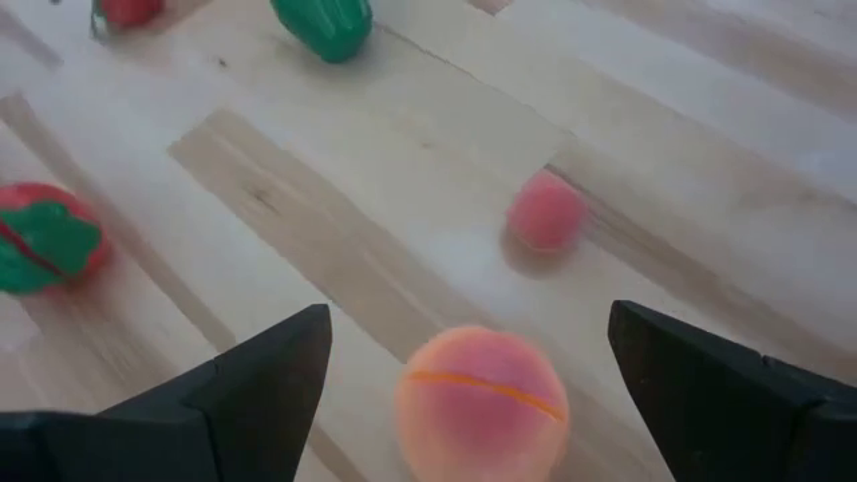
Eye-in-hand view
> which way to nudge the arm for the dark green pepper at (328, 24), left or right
left
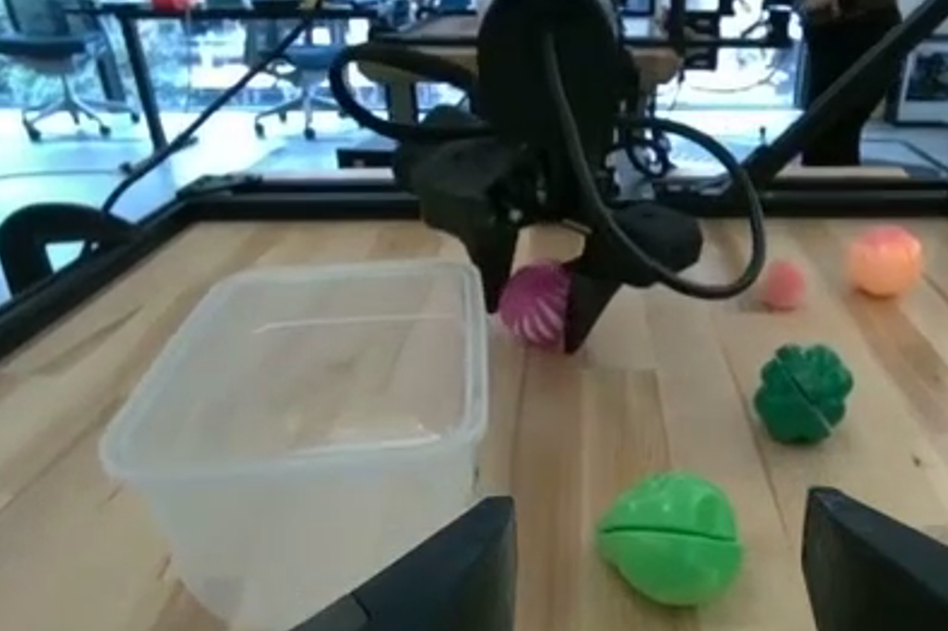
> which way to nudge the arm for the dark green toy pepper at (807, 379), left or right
right
